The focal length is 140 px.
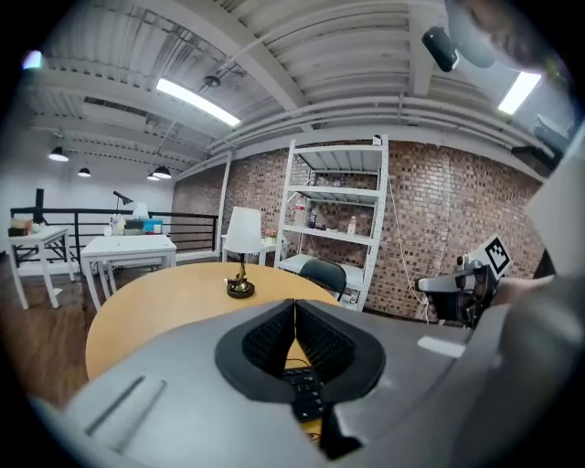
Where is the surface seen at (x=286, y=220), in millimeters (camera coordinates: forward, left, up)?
(2293, 137, 186)

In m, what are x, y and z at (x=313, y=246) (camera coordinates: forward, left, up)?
(2.031, -0.286, -0.217)

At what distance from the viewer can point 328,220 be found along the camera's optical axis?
1.925m

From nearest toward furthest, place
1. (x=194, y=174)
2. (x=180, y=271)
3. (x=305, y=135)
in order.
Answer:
(x=180, y=271) < (x=305, y=135) < (x=194, y=174)

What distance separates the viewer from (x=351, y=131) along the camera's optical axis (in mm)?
1710

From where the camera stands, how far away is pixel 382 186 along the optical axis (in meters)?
1.036

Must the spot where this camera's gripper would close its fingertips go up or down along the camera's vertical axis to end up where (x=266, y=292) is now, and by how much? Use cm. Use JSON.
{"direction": "down", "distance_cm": 24.3}

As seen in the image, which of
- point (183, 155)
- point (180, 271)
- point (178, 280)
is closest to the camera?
point (178, 280)

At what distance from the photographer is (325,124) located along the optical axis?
1974 mm

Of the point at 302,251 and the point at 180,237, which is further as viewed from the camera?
the point at 180,237

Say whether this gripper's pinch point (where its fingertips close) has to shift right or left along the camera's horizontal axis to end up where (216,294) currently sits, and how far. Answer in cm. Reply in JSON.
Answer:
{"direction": "left", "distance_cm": 35.5}

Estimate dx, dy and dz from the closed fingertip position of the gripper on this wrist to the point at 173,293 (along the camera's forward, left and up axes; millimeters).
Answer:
(334, 525, -211)

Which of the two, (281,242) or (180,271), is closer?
(180,271)

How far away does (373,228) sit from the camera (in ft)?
5.187

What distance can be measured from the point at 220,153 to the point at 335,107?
307.1cm

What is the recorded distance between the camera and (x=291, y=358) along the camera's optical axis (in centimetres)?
29.7

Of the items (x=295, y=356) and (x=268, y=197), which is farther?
(x=268, y=197)

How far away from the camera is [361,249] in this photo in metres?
1.704

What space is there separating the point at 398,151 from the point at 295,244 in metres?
2.001

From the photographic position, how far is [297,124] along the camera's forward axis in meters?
1.855

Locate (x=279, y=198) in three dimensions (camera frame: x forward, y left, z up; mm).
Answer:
(2348, 270, 575)

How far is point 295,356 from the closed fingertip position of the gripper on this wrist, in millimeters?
355

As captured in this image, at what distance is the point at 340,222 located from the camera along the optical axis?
6.044ft

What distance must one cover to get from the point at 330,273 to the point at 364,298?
0.439 meters

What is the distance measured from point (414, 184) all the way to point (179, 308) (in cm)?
232.3

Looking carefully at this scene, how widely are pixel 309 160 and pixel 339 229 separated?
1013 millimetres

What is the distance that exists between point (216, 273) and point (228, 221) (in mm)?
2591
